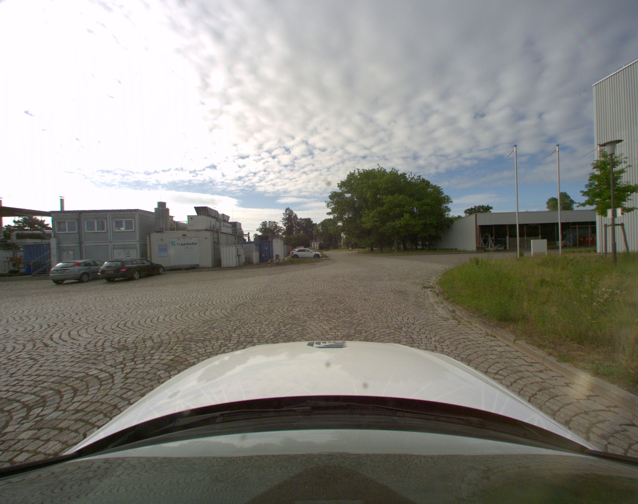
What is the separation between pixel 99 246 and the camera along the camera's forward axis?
22.1m

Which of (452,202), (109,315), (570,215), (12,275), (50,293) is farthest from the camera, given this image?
(452,202)

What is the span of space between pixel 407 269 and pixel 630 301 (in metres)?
10.1

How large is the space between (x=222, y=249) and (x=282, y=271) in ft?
24.9

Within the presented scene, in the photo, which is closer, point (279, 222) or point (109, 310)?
point (109, 310)

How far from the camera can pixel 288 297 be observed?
7803 millimetres

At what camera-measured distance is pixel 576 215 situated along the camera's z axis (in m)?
35.9

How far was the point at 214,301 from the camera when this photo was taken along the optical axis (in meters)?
7.28

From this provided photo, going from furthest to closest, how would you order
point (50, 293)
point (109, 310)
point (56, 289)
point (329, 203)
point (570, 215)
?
point (329, 203), point (570, 215), point (56, 289), point (50, 293), point (109, 310)

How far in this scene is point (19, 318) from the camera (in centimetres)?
589

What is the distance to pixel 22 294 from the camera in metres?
11.7

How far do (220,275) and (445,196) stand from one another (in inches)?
1397

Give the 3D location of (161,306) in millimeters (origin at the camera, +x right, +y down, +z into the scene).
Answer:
(-4602, 1562, 6768)

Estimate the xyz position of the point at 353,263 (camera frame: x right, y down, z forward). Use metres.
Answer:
(2.97, 1.25, 23.74)

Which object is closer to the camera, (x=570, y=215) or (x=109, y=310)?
(x=109, y=310)

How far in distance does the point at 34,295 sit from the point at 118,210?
13.6 meters

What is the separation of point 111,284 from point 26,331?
11910 millimetres

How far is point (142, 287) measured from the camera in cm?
1283

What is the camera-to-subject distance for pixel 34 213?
88.3 ft

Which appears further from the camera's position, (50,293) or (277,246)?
(277,246)

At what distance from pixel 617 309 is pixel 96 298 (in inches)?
572

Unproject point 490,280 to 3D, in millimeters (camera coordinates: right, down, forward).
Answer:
(4574, 819, 6547)

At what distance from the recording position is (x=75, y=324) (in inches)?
201
